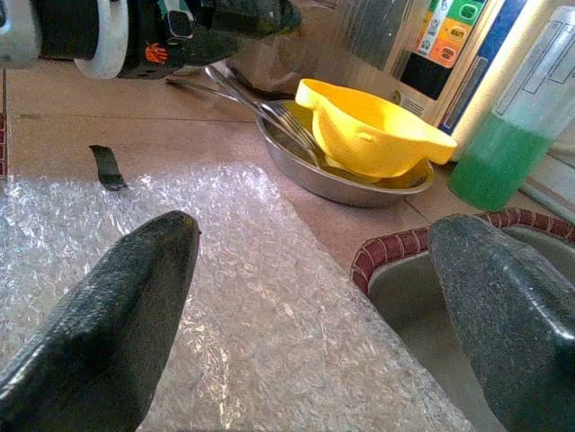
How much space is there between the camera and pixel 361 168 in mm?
300

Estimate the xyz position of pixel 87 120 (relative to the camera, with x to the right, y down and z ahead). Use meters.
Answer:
(-0.156, -0.071, 0.284)

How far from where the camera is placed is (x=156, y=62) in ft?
0.63

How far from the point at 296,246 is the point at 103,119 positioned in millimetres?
202

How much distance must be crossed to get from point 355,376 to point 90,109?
289mm

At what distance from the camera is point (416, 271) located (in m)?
0.29

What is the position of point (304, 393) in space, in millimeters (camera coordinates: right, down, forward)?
(7, 66, 131)

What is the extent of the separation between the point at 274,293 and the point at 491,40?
0.32m

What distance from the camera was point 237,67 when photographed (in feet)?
1.45

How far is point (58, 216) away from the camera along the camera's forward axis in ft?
0.57

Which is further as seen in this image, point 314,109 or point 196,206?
point 314,109

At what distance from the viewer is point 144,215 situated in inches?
7.48

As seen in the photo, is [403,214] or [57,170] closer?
[57,170]

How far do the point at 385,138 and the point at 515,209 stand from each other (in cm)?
20.6

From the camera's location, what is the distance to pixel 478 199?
1.153ft

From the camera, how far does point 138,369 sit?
6.4cm

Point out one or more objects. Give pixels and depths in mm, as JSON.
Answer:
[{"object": "shiny metal dish", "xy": [358, 184], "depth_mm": 257}]

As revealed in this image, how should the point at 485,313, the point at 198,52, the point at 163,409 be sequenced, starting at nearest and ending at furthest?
the point at 485,313
the point at 163,409
the point at 198,52
